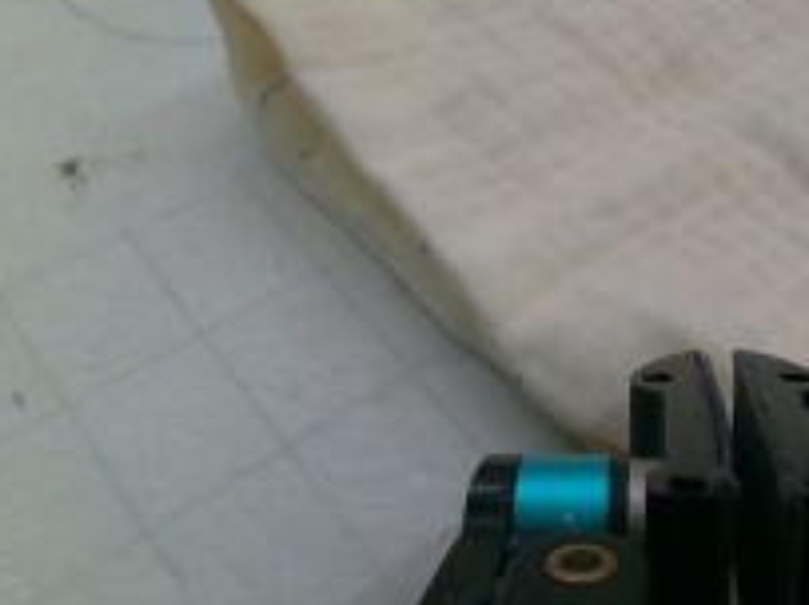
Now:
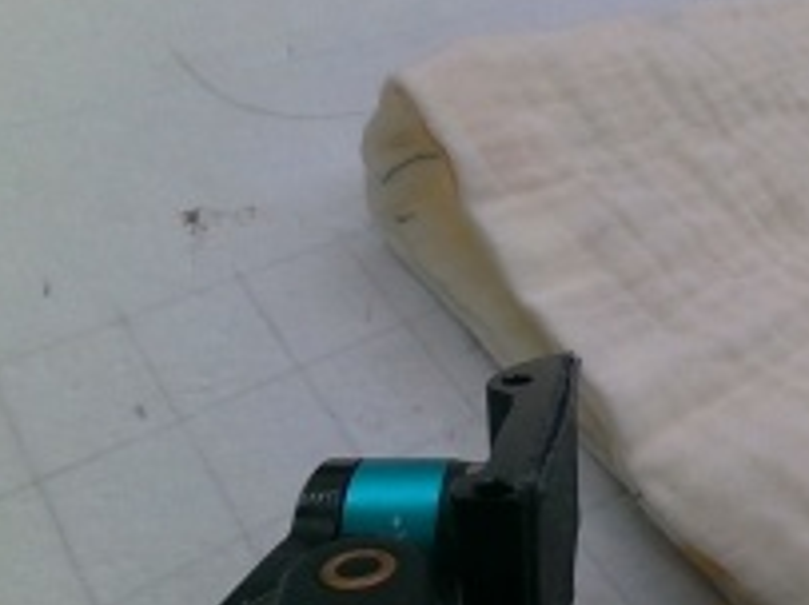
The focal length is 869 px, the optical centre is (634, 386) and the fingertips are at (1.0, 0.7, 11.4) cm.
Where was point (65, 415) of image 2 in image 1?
out of view
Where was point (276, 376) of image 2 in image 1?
[175, 345]
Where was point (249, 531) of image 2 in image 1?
[149, 528]
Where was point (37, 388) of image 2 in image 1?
out of view
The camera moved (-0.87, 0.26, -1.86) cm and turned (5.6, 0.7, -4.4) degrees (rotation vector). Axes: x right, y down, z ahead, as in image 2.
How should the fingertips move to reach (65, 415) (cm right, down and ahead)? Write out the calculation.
Same point in image 1: out of view, so can't triangulate
Estimated depth ≈ 13.2 cm
Right of the camera = (x - centre x) · depth / focal length = (65 - 634) · 13.2 / 869 = -8.6 cm
Down from the camera = (y - centre y) · depth / focal length = (415 - 386) · 13.2 / 869 = 0.4 cm
Offset = (right, down, depth) - fingertips = (-8.6, 0.4, 13.2) - (1.0, 0.7, 11.4) = (-9.6, -0.3, 1.8) cm
Would closing now pinch that exact spot? no
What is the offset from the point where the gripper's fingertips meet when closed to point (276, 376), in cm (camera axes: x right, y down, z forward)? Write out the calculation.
Same point in image 1: (175, 345)
Lens distortion: small
Without the rotation = (175, 345) rotated by (-5.6, -0.7, 4.4) degrees = (163, 394)
Shift in x = 163 - 276 = -113 px
Pixels from centre = 163 - 634 = -471 px
Depth = (focal length · move right - pixels from centre · move ahead) / shift = (869 · (-0.87) - (-471) · (-1.86)) / (-113) = (-756.03 - 876.06) / (-113) = -1632.09 / (-113) = 14.4 cm
Right of the camera = (x - centre x) · depth / focal length = (276 - 634) · 14.4 / 869 = -5.9 cm
Down from the camera = (y - centre y) · depth / focal length = (376 - 386) · 14.4 / 869 = -0.2 cm
Offset = (right, down, depth) - fingertips = (-5.9, -0.2, 14.4) - (1.0, 0.7, 11.4) = (-6.9, -0.9, 3.0) cm
Would closing now pinch that exact spot? no
